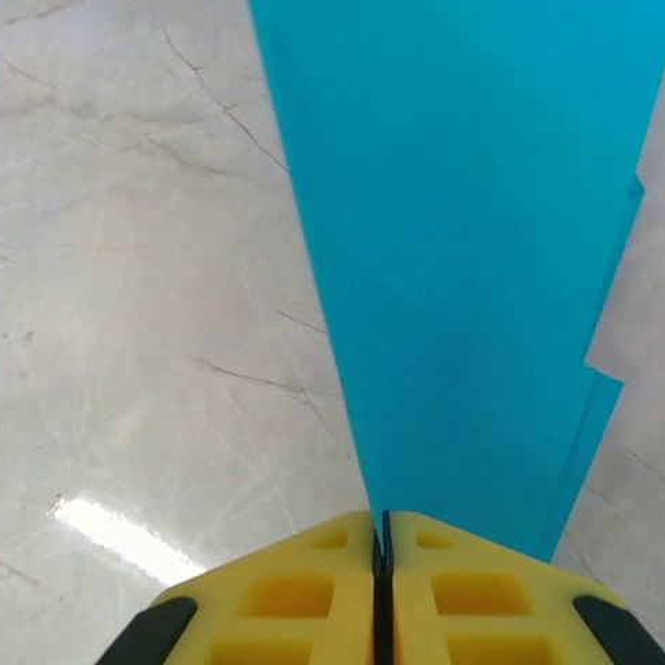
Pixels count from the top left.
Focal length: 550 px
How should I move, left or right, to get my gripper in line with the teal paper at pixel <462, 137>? right
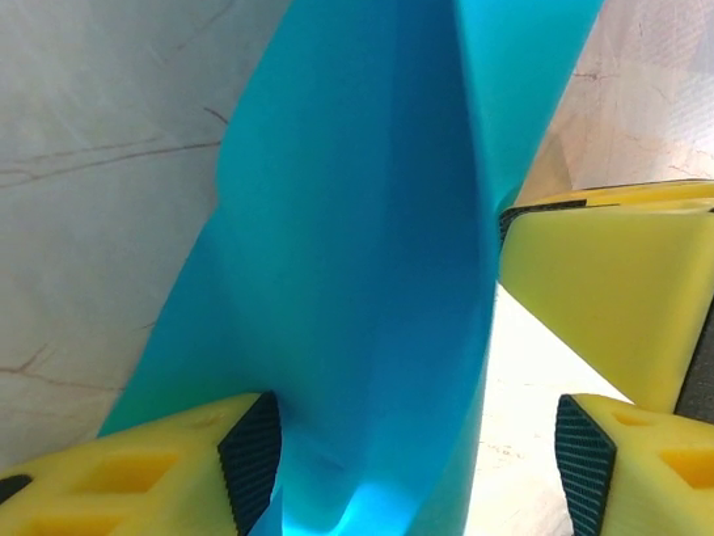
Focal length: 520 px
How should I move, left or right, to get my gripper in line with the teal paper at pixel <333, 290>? left
